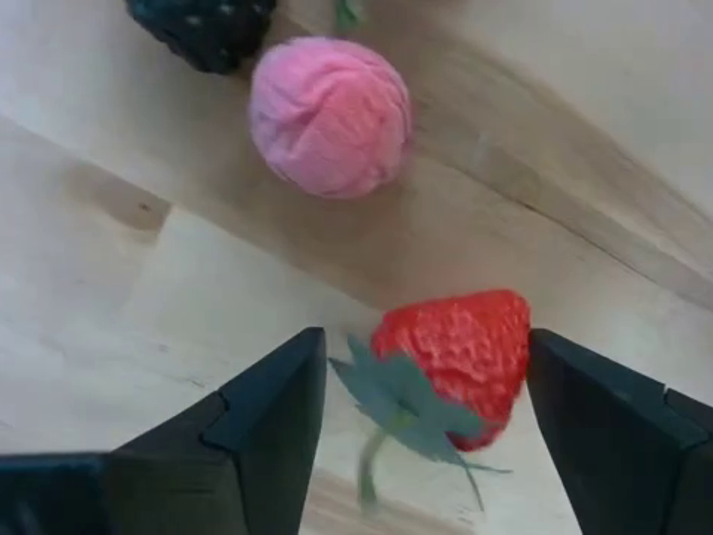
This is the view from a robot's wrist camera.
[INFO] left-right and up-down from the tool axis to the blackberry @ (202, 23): 4.1 centimeters left, then 6.5 centimeters up
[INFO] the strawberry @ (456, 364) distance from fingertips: 1.2 centimeters
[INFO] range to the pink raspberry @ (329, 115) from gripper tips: 5.9 centimeters
